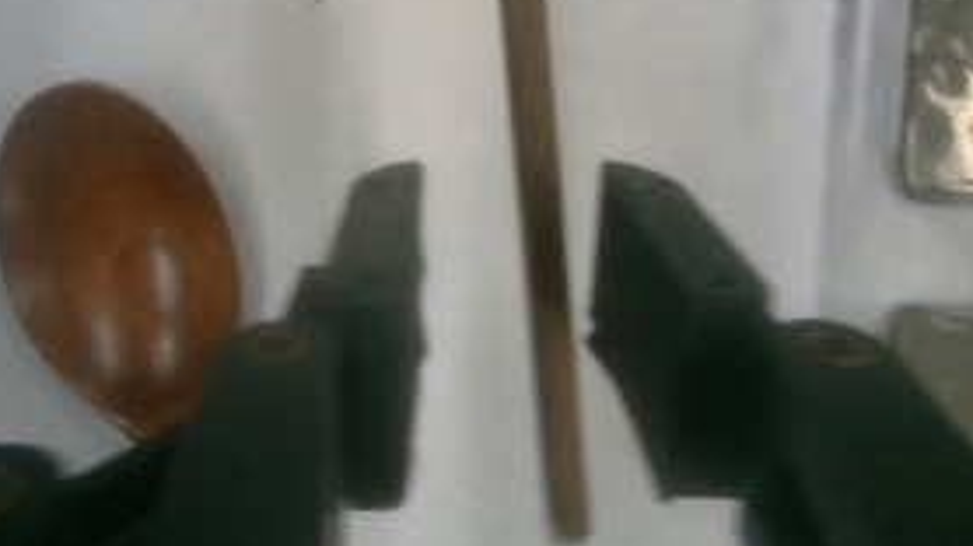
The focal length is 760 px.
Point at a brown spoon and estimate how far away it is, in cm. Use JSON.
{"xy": [110, 215], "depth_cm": 13.7}
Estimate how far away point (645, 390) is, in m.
0.08
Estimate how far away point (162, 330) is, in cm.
14.2
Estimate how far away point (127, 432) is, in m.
0.15
